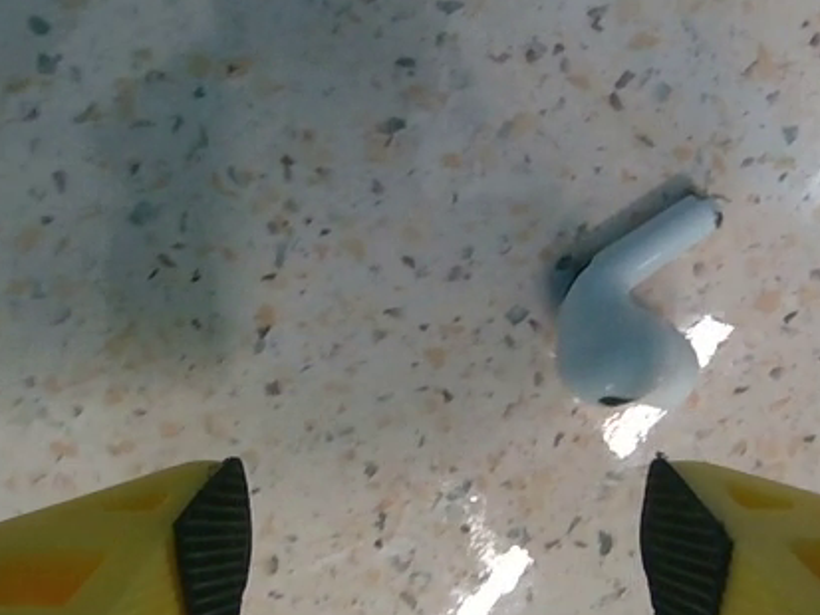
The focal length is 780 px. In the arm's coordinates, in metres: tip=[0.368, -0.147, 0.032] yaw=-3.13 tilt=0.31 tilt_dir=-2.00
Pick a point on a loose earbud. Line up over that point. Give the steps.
Loose earbud: at (620, 328)
Going straight down, the gripper lands at: (425, 427)
Error right in the image ~ 0.026 m
Error up in the image ~ 0.016 m
Image right, in the arm's axes = (cos(yaw), sin(yaw)) = (cos(-3.13), sin(-3.13)) = (-1.000, -0.012)
Image up, in the arm's axes = (-sin(yaw), cos(yaw)) = (0.012, -1.000)
Move = error right * image right + error up * image up = 0.026 * (-1.000, -0.012) + 0.016 * (0.012, -1.000) = (-0.026, -0.016) m
New position = tip + move = (0.368, -0.147) + (-0.026, -0.016) = (0.342, -0.163) m
Length of the move = sqrt((-0.026)**2 + (-0.016)**2) = 0.031 m
Already lined up (within 0.02 m)? 0.031 >= 0.02, so no
